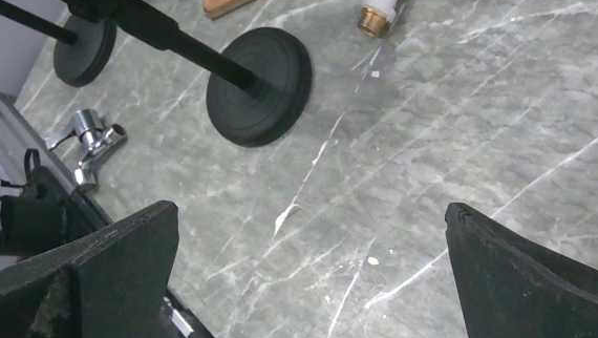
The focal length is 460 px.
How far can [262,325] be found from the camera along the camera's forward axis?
365 millimetres

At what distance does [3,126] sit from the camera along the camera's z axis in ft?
2.199

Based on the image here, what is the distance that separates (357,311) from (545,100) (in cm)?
19.0

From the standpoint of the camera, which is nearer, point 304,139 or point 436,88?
point 436,88

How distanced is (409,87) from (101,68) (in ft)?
1.315

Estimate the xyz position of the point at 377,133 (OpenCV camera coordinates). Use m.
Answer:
(0.060, -0.027, 0.341)

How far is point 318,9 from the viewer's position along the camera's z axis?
397 millimetres

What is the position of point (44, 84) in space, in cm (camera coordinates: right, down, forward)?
(-34.7, -11.6, 63.8)

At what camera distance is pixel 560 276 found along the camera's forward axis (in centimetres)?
8.2

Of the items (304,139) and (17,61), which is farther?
(17,61)

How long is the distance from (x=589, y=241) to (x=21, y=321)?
27.6cm

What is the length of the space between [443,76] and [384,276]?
0.488 feet

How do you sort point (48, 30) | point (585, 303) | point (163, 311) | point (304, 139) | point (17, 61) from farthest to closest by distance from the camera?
1. point (17, 61)
2. point (48, 30)
3. point (163, 311)
4. point (304, 139)
5. point (585, 303)

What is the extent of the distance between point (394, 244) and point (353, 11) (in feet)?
0.642

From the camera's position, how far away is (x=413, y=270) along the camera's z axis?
30.6 centimetres

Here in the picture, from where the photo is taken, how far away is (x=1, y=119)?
678mm

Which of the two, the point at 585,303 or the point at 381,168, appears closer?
the point at 585,303

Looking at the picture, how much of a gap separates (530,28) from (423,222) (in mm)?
149

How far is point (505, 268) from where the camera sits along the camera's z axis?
3.78 inches

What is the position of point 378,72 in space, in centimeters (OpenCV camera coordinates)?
(6.2, -7.5, 35.1)

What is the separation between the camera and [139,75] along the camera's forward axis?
0.522m

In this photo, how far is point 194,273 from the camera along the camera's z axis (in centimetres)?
41.6

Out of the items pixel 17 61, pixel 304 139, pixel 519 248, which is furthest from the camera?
pixel 17 61
